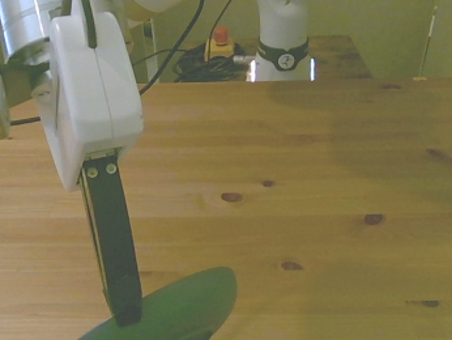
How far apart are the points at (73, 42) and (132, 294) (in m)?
0.161
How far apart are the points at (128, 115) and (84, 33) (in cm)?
4.8
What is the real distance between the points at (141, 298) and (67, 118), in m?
0.128
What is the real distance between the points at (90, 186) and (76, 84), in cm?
8.6
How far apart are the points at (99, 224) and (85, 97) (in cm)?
10.1
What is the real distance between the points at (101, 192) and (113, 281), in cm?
5.5
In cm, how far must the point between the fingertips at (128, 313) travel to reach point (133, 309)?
0.8
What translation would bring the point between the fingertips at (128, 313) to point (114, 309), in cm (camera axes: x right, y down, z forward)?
-0.7, -0.6, -0.9
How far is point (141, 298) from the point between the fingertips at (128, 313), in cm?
1.4
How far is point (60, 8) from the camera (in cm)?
30.8
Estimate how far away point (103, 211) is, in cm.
31.0
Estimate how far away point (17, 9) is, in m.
0.311
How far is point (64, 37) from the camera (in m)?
0.251
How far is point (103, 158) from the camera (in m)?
0.312
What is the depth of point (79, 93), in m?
0.242
